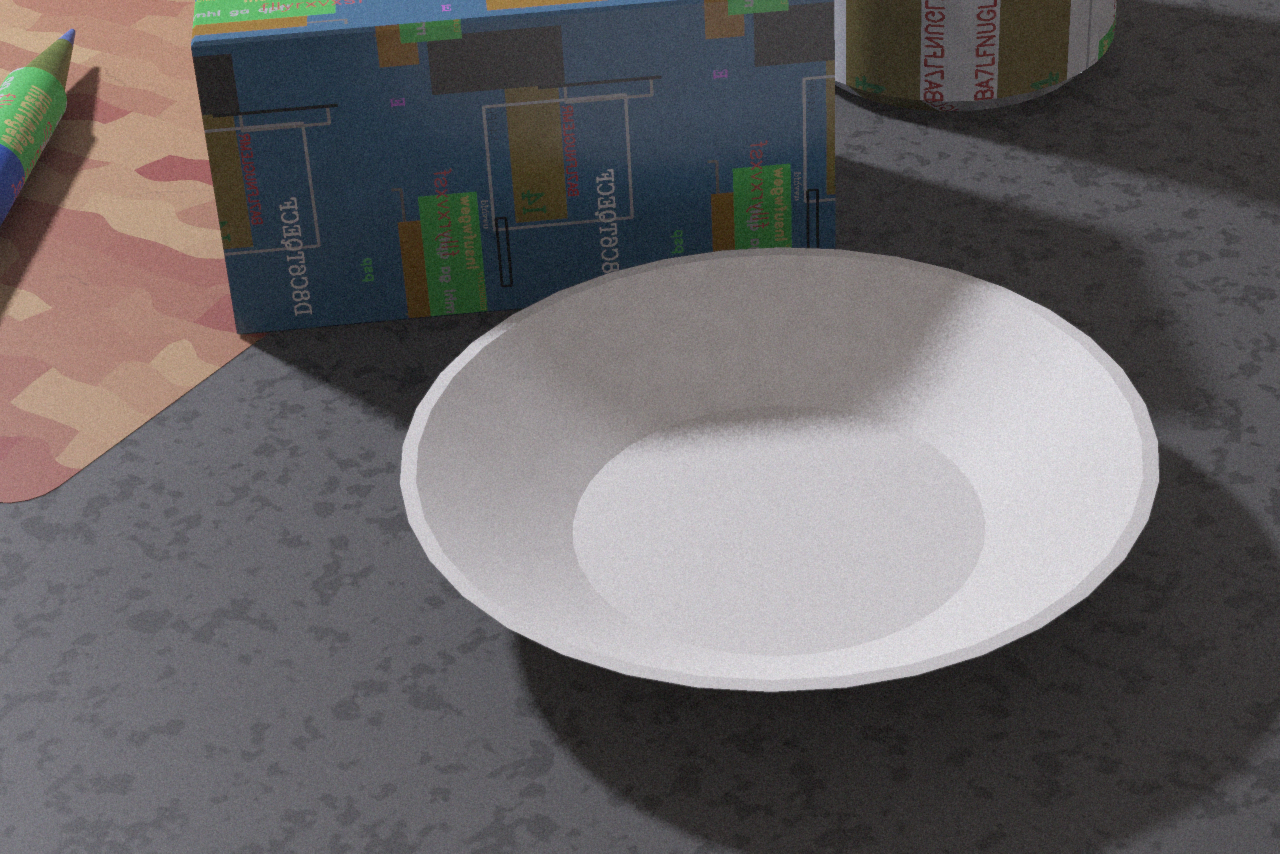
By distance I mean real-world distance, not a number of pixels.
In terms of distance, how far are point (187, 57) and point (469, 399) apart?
215mm

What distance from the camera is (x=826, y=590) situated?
49.1 cm

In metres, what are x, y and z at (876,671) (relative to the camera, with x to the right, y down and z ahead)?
(0.040, 0.041, 0.443)

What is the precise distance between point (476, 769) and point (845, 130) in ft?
0.792

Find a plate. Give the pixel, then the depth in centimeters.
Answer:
(779, 469), 52.4 centimeters

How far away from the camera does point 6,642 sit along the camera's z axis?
496 mm

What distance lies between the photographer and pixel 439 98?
21.72 inches

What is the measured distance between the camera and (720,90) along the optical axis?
55.7cm

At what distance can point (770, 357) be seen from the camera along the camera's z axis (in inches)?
21.54

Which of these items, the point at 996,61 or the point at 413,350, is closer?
the point at 413,350

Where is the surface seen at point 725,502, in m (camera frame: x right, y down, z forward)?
(0.017, 0.015, 0.516)

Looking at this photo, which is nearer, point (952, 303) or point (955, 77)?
point (952, 303)

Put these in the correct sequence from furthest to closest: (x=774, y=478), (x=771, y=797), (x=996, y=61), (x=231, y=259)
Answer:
(x=996, y=61) > (x=231, y=259) > (x=774, y=478) > (x=771, y=797)

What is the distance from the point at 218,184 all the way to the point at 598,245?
0.084 m

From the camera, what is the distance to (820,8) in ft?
1.799

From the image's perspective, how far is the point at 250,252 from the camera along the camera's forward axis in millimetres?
568

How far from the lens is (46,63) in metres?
0.664

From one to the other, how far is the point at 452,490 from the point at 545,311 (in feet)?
0.191
